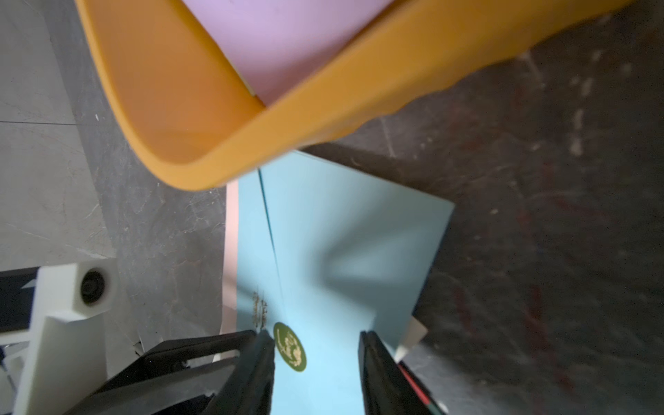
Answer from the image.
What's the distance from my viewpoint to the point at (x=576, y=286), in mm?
About 63 millimetres.

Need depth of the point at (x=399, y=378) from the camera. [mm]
The point at (x=399, y=378) sits about 66 millimetres away.

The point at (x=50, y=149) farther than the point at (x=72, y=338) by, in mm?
Something like 304 millimetres.

